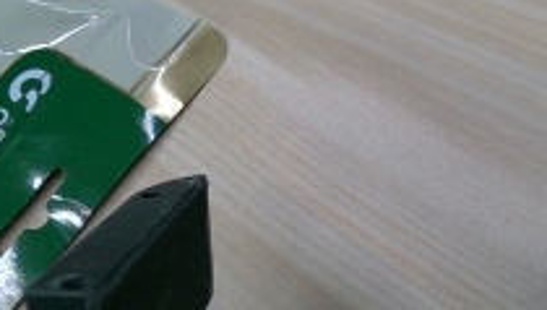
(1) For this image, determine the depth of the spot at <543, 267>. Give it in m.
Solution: Estimated at 0.110 m.
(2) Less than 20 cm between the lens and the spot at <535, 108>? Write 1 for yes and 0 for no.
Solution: 1
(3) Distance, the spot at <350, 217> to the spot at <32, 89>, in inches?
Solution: Somewhere around 3.6 in.
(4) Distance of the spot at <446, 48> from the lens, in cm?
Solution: Roughly 14.1 cm from the viewpoint.
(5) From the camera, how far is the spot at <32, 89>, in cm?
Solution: Around 16.0 cm.
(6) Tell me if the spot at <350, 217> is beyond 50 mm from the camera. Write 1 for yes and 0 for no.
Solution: 1
